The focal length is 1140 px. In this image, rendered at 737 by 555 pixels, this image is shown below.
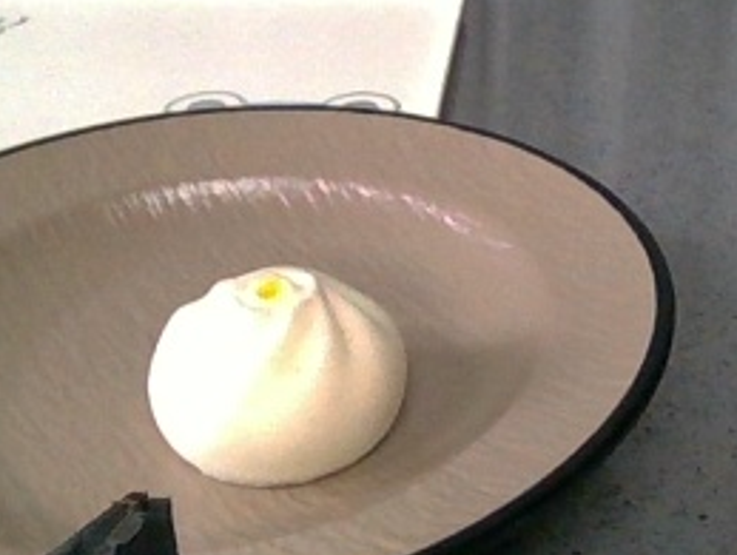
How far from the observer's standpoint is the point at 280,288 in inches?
10.04

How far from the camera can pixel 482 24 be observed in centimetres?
60.1

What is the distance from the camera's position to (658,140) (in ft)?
1.51

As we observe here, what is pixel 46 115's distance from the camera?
515 mm

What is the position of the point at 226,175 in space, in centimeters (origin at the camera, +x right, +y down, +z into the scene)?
(-4.3, -3.2, 36.1)

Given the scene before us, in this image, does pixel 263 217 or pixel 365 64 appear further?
pixel 365 64

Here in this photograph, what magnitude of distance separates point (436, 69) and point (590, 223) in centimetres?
24.4

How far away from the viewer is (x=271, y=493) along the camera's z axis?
25.8cm

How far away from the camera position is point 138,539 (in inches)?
3.78

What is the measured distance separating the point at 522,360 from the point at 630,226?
5.3cm

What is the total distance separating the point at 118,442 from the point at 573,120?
27.5cm

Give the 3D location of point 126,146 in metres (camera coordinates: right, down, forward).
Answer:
(-0.073, -0.040, 0.362)

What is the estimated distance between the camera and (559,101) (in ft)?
1.67

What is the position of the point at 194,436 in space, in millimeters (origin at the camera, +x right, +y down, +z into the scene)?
(-36, 34, 249)

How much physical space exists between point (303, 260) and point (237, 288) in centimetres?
8.2

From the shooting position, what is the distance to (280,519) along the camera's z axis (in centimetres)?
24.8

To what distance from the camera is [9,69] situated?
56.6cm

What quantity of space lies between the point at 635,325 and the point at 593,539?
2.04 inches

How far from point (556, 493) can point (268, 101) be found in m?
0.34
